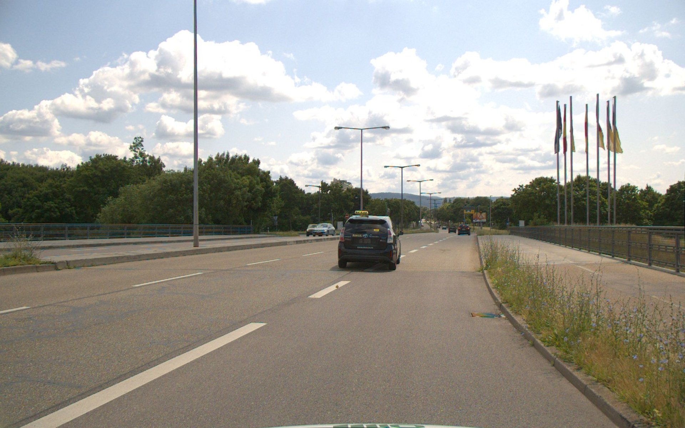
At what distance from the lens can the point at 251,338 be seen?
7.19 meters

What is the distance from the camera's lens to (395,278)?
14.7 metres

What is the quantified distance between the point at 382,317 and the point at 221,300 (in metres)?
3.14

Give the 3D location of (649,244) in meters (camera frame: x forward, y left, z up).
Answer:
(16.24, -8.49, -0.93)

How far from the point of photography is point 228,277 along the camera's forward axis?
1402 cm

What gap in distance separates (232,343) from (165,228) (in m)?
55.9

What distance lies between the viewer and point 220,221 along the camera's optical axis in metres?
70.4

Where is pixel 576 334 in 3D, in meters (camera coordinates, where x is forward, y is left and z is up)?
(6.24, -2.47, -1.28)

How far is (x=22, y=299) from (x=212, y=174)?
54.8 meters

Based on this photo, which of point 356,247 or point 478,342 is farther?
point 356,247

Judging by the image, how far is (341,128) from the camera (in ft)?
190

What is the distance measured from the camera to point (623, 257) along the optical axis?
19.1 m

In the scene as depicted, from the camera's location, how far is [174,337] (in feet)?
23.6

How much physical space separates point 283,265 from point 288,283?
14.6ft

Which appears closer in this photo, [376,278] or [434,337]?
[434,337]

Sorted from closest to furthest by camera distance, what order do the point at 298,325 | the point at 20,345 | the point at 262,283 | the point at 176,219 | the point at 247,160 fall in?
the point at 20,345 < the point at 298,325 < the point at 262,283 < the point at 176,219 < the point at 247,160

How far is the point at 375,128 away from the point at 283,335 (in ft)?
166

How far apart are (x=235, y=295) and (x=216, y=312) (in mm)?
1896

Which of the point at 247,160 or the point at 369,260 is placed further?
the point at 247,160

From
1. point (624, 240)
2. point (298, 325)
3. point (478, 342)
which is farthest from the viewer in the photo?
point (624, 240)

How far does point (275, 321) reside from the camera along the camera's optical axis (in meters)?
8.44

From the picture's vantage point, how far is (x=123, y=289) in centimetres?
1139

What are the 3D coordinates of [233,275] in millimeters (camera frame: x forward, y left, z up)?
(14622, 2922, -1563)
